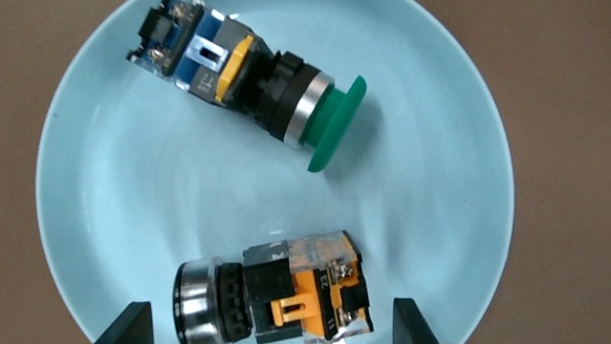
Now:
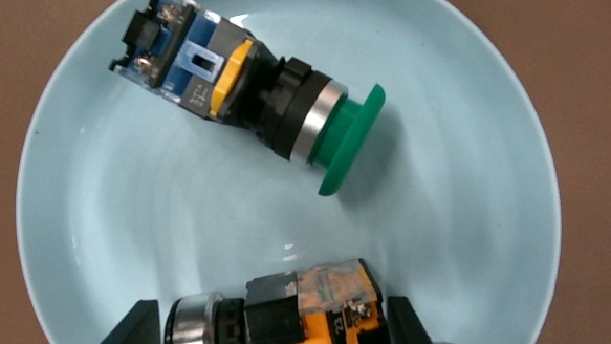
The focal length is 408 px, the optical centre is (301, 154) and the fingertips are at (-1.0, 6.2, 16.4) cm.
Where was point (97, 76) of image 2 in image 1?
[111, 65]
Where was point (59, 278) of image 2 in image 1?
[74, 246]
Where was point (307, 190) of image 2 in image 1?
[298, 167]
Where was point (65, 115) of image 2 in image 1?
[81, 100]
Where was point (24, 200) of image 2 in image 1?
[43, 176]
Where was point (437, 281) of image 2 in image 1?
[409, 251]
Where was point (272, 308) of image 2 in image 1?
[267, 268]
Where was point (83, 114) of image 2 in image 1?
[97, 99]
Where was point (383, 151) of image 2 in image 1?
[363, 135]
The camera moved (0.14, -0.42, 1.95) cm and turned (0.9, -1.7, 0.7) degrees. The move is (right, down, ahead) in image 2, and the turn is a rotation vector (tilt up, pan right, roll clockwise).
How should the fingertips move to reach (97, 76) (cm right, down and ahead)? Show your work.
Same point in image 1: (111, 65)
Lens distortion: small
Without the rotation = (111, 65) rotated by (-0.9, 1.7, -0.7) degrees = (125, 75)
Parallax in x = 125 - 97 = 28 px
Pixels from centre = 125 - 301 = -176 px
Depth = (focal length * move right - pixels from centre * move ahead) / parallax = (408 * 0.14 - (-176) * 1.95) / 28 = (57.12 - (-343.2)) / 28 = 400.32 / 28 = 14.3 cm
Right of the camera = (x - centre x) * depth / focal length = (97 - 301) * 14.3 / 408 = -7.2 cm
Down from the camera = (y - centre y) * depth / focal length = (76 - 154) * 14.3 / 408 = -2.7 cm
Offset = (right, down, depth) - fingertips = (-7.2, -2.7, 14.3) - (-1.0, 6.2, 16.4) = (-6.2, -8.9, -2.1) cm
Between the fingers? no
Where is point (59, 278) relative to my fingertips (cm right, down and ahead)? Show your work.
Same point in image 1: (74, 246)
Lens distortion: small
Without the rotation = (74, 246) rotated by (-0.9, 1.7, -0.7) degrees = (90, 254)
Parallax in x = 90 - 59 = 31 px
Pixels from centre = 90 - 301 = -211 px
Depth = (focal length * move right - pixels from centre * move ahead) / parallax = (408 * 0.14 - (-211) * 1.95) / 31 = (57.12 - (-411.45)) / 31 = 468.57 / 31 = 15.1 cm
Right of the camera ~ -9.1 cm
Down from the camera ~ 4.7 cm
Offset = (right, down, depth) - fingertips = (-9.1, 4.7, 15.1) - (-1.0, 6.2, 16.4) = (-8.1, -1.5, -1.3) cm
Between the fingers? no
